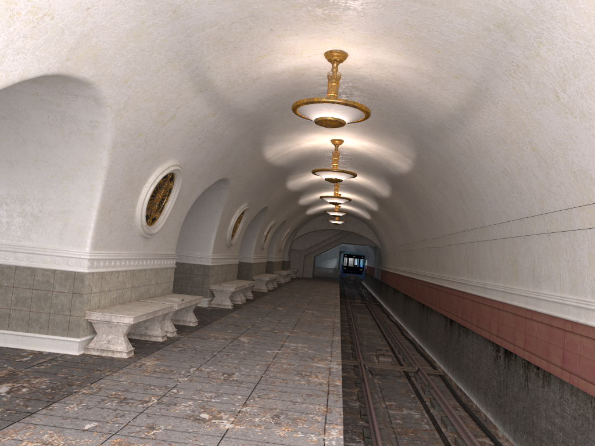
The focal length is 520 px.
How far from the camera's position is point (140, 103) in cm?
581

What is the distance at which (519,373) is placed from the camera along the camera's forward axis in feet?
24.2

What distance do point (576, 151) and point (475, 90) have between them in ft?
4.80

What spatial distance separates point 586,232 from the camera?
530 centimetres

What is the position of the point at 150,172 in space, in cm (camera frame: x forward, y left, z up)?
(720, 206, 71)

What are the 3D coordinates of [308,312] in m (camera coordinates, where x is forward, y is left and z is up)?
(12.80, -0.28, -2.23)

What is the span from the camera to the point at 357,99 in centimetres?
834

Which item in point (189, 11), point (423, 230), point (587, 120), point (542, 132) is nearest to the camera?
point (587, 120)

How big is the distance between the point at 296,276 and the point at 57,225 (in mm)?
25664

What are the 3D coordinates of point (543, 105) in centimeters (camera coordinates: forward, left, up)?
(507, -242, 116)

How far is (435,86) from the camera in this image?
661cm

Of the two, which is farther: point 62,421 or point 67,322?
point 67,322

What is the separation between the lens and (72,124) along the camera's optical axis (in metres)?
5.66

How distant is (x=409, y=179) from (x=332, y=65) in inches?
243

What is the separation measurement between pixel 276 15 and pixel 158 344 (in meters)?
4.56

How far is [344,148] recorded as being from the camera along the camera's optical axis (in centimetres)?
1222

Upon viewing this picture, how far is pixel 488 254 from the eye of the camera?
29.1 ft

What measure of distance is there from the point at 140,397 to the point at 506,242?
574 cm

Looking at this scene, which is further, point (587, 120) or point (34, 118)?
point (34, 118)

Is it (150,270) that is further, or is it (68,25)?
(150,270)

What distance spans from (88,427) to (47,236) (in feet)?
10.3

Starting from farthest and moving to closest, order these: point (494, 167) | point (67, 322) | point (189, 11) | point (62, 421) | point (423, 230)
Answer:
point (423, 230), point (494, 167), point (67, 322), point (189, 11), point (62, 421)

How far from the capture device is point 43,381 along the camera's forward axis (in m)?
4.88
